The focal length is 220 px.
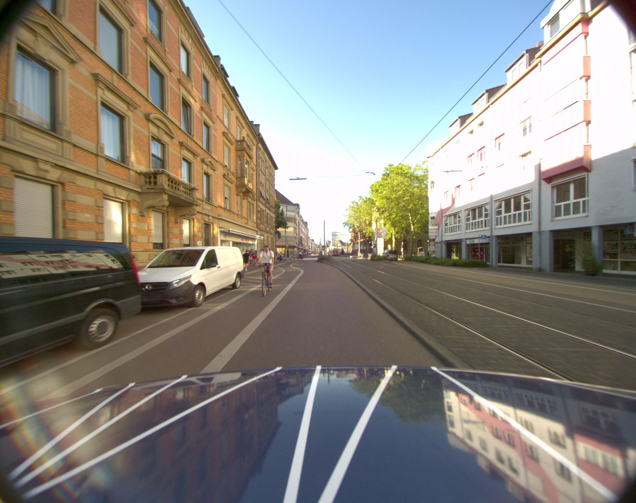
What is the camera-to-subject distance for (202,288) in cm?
683

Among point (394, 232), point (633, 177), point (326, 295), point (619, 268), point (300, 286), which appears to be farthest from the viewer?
point (394, 232)

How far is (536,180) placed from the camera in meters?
17.1

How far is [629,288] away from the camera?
1085 cm

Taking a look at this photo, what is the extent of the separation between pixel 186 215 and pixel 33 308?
11.6 meters

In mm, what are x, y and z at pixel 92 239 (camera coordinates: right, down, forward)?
(-8242, -534, 8113)

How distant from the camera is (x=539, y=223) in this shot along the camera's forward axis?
55.4ft

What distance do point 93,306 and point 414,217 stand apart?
147ft

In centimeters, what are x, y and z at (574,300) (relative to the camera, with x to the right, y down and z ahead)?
(886, 160, 776)

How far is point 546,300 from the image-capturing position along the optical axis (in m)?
7.29

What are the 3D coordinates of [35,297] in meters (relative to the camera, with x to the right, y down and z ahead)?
(-3.81, 0.58, 3.00)

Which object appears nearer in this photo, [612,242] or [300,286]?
[300,286]

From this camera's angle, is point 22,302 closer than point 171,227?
Yes

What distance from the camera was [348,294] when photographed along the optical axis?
864 cm

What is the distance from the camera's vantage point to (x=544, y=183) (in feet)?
54.1

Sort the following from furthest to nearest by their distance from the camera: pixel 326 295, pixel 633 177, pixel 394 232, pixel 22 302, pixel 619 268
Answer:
pixel 394 232
pixel 619 268
pixel 633 177
pixel 326 295
pixel 22 302

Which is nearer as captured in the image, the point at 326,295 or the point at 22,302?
the point at 22,302

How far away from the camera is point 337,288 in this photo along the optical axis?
993cm

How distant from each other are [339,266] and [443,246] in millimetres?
16425

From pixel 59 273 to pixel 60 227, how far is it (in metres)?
5.95

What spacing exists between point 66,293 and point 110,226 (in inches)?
296

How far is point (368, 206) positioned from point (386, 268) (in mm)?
33447

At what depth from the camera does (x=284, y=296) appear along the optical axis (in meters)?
8.62
